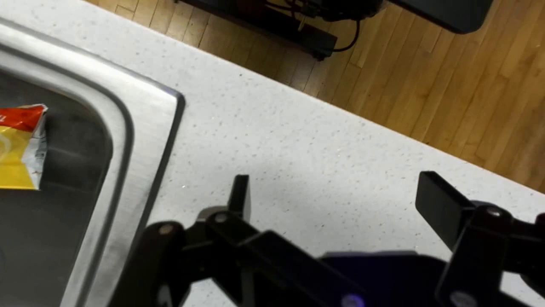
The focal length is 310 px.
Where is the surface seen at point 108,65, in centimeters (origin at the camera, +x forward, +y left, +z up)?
(27.4, 14.7, 7.4)

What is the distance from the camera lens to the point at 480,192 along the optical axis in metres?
0.334

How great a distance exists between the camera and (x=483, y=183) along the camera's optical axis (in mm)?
333

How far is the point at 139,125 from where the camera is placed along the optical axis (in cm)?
28.3

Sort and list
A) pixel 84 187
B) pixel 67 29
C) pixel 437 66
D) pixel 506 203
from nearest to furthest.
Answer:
pixel 67 29
pixel 84 187
pixel 506 203
pixel 437 66

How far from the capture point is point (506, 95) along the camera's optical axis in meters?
1.255

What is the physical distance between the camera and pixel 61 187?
296 mm

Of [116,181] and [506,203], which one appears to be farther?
[506,203]

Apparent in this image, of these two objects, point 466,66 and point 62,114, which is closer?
point 62,114

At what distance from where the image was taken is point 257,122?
0.973ft

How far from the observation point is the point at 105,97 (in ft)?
0.921

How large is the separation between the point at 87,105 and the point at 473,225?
12.04 inches

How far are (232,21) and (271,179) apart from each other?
923 mm

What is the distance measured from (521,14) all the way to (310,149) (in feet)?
4.580

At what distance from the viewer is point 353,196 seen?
0.319 meters

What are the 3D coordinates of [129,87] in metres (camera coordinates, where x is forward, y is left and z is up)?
(0.278, 0.130, 0.056)

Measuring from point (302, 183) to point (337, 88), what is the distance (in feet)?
3.048

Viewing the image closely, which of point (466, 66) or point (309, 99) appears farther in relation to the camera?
point (466, 66)

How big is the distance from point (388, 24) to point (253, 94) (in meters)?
1.062

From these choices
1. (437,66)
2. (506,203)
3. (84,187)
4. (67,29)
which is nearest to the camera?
(67,29)

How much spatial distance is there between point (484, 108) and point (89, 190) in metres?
1.414

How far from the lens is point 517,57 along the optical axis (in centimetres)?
123.6

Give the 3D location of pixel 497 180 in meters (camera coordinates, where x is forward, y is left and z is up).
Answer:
(0.334, -0.239, -0.033)
